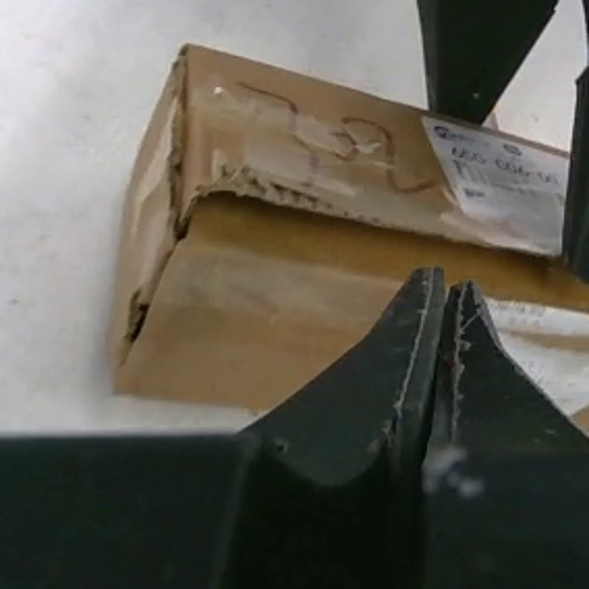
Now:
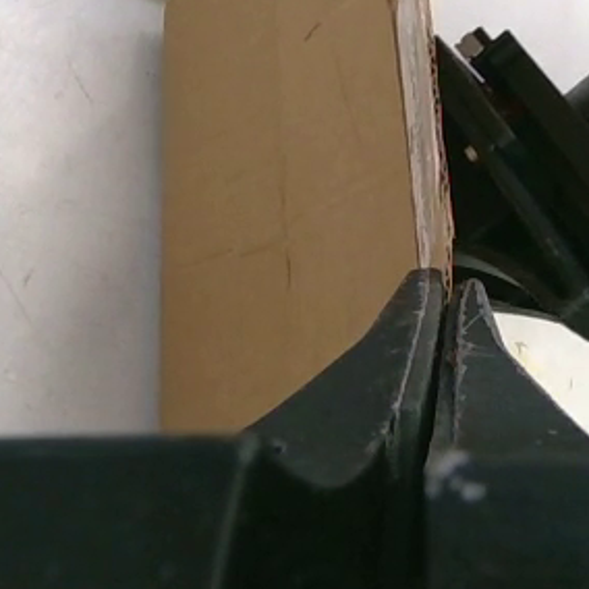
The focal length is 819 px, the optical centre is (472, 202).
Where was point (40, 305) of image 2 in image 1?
hidden
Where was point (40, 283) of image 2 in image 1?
hidden
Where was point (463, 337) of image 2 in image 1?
on the gripper
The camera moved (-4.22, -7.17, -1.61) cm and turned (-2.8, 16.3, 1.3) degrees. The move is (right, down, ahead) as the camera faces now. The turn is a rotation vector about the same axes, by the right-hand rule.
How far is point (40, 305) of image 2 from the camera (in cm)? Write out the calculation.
Same point in image 1: hidden, so can't triangulate
Estimated depth: about 28.0 cm
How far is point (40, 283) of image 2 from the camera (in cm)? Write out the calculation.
Same point in image 1: hidden, so can't triangulate
Estimated depth: about 28.3 cm
